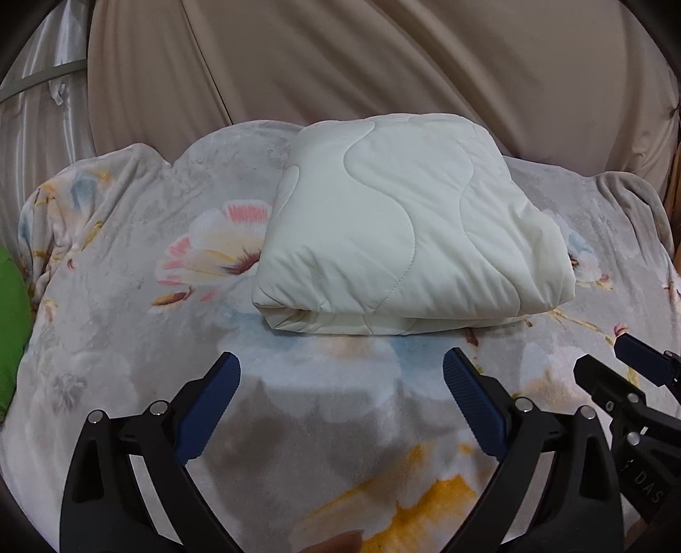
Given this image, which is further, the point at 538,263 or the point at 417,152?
the point at 417,152

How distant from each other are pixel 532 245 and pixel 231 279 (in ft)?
0.906

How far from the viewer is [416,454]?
136 millimetres

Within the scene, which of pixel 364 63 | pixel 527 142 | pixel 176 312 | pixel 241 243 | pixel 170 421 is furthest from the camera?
pixel 527 142

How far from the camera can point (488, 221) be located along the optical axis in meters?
0.157

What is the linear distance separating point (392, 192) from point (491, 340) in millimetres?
152

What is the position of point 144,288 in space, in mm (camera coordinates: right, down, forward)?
(-236, 14, 255)

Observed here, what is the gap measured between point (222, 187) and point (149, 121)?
34.7 centimetres

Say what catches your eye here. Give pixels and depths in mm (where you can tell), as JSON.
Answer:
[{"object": "metal rail", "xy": [38, 77]}, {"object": "beige curtain", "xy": [383, 64], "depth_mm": 344}, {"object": "cream quilted blanket", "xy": [409, 230], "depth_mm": 157}, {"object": "floral bed cover", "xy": [128, 323], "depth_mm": 214}]

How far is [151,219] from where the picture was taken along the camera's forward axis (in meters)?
0.346

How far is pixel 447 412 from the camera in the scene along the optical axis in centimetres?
15.6

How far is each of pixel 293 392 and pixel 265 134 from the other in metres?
0.438

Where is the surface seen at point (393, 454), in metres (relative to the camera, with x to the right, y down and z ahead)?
(0.035, 0.114, 0.138)

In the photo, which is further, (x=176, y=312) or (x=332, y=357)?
(x=176, y=312)

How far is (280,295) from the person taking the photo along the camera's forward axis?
0.543 ft

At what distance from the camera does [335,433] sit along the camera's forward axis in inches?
5.95

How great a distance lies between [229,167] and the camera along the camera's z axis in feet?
1.296

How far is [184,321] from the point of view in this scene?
0.719 feet
